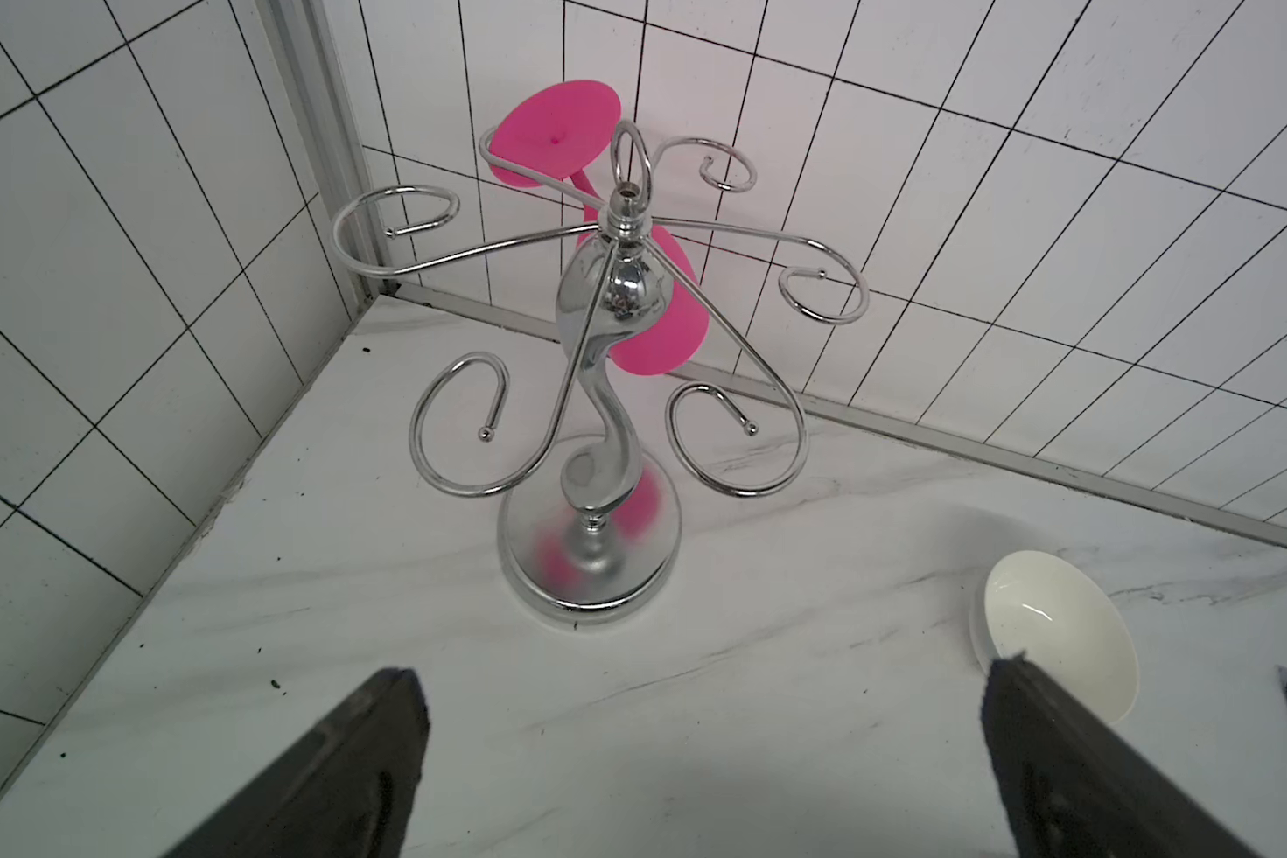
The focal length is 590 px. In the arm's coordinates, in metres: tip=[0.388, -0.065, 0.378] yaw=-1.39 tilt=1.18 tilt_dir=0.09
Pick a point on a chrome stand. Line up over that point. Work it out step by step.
Chrome stand: at (573, 554)
Going straight down, the gripper lands at: (563, 837)
Gap right in the picture ≈ -0.012 m
Gap up in the picture ≈ 0.161 m
Picture right, in the arm's axes = (cos(yaw), sin(yaw)) = (cos(-1.39), sin(-1.39)) = (0.180, -0.984)
Picture up, in the arm's axes = (-sin(yaw), cos(yaw)) = (0.984, 0.180)
Move = gap right × picture right + gap up × picture up = -0.012 × (0.180, -0.984) + 0.161 × (0.984, 0.180) = (0.156, 0.041) m
Target = tip + move = (0.388, -0.065) + (0.156, 0.041) = (0.544, -0.024) m
Length of the move = √(0.156² + 0.041²) = 0.161 m
Lined up before the move (within 0.02 m)? 0.161 ≥ 0.02, so no
